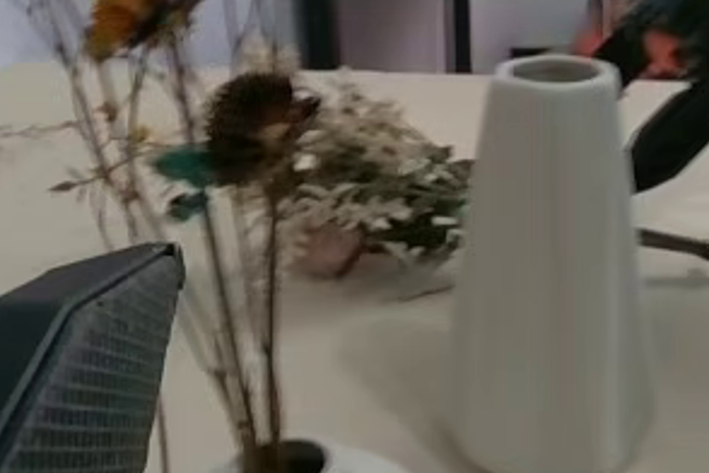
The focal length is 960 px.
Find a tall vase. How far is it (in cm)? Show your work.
Position in the image: (551, 409)
Edges: (461, 272), (635, 272)
Apparent span = 635 - 461 = 174 px
True span: about 5.8 cm
Depth = focal length * true span / apparent span = 960 * 5.8 / 174 = 32.0 cm
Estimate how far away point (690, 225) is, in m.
0.535
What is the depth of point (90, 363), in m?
0.078
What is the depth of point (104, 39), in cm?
21.9
